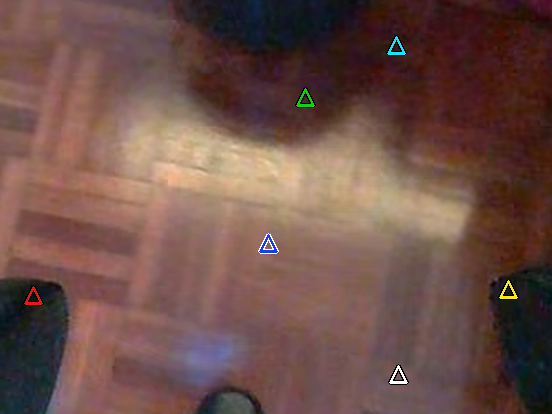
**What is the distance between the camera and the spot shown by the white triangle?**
65.2 cm

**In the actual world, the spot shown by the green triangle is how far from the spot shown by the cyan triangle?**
10.5 cm

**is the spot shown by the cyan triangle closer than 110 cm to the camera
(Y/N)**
Y

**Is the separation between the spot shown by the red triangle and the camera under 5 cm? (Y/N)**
N

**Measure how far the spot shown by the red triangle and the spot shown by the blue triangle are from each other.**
57.5 cm

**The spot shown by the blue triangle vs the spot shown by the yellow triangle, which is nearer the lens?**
The spot shown by the yellow triangle

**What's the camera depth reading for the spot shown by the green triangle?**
67.9 cm

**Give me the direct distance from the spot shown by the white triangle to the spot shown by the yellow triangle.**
57.7 cm

